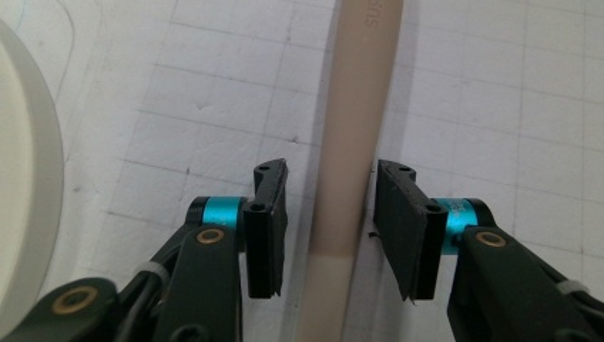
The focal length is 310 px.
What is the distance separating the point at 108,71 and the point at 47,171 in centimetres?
4.3

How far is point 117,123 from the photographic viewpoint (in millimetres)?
115

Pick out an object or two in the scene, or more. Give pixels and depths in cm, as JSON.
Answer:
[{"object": "handle", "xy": [349, 178], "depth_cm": 9.5}]

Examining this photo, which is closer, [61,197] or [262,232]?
[262,232]

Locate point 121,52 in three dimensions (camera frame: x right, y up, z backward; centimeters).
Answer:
(-7.1, 4.7, -12.0)

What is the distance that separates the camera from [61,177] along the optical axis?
0.359 feet

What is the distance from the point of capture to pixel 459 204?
7.6 cm

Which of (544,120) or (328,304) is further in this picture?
(544,120)

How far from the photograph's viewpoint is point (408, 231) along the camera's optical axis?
0.07 metres

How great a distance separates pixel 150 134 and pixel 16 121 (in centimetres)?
4.1

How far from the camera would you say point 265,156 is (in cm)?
11.3

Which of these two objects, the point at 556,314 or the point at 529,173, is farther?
the point at 529,173

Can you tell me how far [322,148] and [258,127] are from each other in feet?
0.09

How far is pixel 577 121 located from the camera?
0.12 meters

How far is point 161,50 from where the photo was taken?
0.396ft

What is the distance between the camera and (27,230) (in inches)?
3.82

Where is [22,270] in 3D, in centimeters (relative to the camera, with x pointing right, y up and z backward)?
(-8.8, -3.1, -9.6)

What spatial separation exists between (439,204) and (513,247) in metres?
0.02
